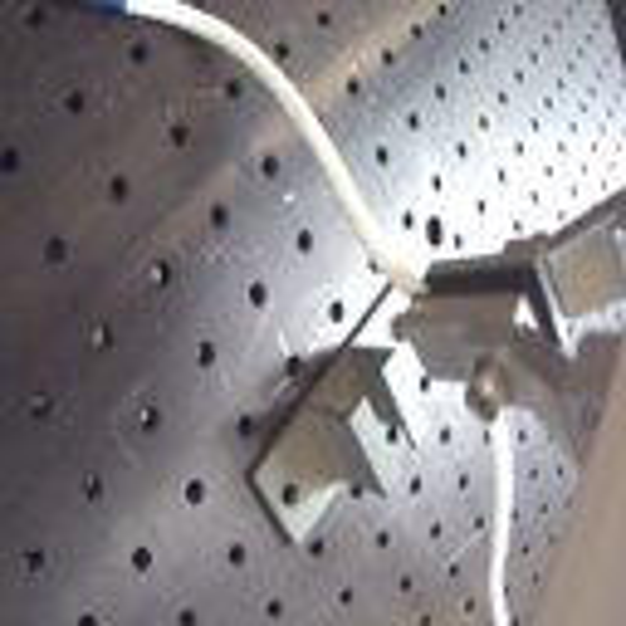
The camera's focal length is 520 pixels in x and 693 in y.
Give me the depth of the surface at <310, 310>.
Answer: About 19.0 centimetres
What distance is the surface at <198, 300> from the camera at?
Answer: About 16.4 centimetres
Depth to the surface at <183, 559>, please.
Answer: About 16.1 centimetres
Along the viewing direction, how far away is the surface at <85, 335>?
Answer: About 14.3 centimetres
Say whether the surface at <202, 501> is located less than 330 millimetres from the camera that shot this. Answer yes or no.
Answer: Yes
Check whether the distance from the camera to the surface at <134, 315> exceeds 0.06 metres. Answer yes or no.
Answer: Yes
